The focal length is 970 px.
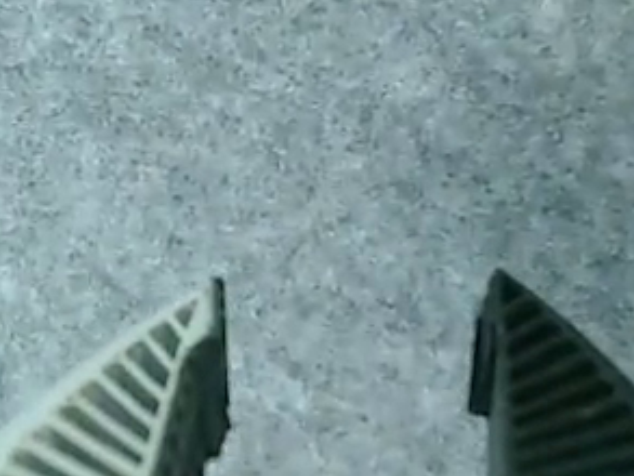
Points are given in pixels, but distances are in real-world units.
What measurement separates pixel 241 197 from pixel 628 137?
80 mm

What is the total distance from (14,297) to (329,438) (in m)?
0.073

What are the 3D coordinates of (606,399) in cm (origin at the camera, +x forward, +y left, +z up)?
(10.6, -3.1, -1.7)

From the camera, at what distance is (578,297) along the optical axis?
0.659ft

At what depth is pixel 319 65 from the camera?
199 millimetres

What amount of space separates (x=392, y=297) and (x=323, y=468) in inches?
1.55

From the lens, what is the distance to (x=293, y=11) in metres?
0.198

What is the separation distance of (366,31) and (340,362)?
69 mm

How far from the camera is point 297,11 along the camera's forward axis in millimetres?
198

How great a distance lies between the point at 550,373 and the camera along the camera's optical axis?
0.111 metres

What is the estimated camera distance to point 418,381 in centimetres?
20.5

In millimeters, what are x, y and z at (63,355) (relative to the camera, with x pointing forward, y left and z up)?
(211, 54, -25)

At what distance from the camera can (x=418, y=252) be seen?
0.202 metres

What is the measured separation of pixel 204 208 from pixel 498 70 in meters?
0.067

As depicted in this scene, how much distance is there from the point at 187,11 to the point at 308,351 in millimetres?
75

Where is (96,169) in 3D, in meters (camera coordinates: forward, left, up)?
(0.205, 0.046, 0.014)

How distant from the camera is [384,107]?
19.9 centimetres

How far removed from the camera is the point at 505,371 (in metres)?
0.113
